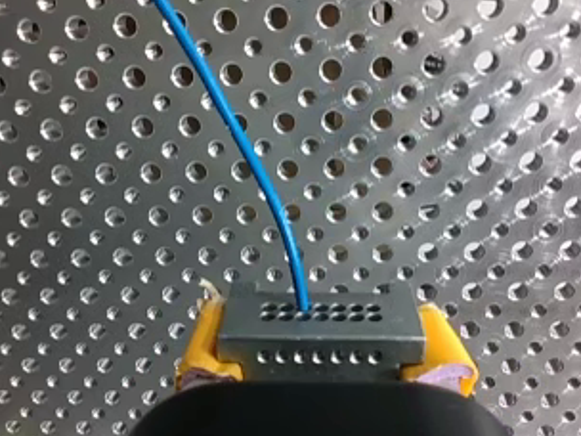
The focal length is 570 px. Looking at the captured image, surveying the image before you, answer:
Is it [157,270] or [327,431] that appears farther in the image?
[157,270]

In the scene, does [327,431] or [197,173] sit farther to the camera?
[197,173]

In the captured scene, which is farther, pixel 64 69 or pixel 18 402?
pixel 18 402

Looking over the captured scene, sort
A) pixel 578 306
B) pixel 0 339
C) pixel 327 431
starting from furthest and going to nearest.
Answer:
1. pixel 0 339
2. pixel 578 306
3. pixel 327 431

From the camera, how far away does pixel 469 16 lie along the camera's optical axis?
0.713 feet

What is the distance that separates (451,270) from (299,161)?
0.281 feet

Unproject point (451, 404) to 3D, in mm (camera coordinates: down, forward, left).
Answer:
(29, 88, -25)

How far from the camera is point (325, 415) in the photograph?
0.283 ft

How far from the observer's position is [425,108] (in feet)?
0.76

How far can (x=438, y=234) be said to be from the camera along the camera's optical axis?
0.818 feet

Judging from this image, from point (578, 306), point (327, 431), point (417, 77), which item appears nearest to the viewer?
point (327, 431)

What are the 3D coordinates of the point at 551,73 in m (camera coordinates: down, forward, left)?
(-0.056, 0.221, -0.101)

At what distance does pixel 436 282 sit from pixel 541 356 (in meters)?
0.06

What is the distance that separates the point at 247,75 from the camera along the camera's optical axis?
0.23 metres

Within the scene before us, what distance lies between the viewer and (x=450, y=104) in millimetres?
229

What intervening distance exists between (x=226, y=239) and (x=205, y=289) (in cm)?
2.6

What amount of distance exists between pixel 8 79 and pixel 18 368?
14.7 centimetres

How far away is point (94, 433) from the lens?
1.022 ft

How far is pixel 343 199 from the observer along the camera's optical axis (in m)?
0.25

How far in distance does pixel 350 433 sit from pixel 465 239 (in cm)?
18.1

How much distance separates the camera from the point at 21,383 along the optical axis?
307 millimetres

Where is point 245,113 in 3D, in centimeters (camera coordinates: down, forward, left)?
(-4.3, 24.0, 1.8)

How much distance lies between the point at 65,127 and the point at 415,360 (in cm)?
19.0
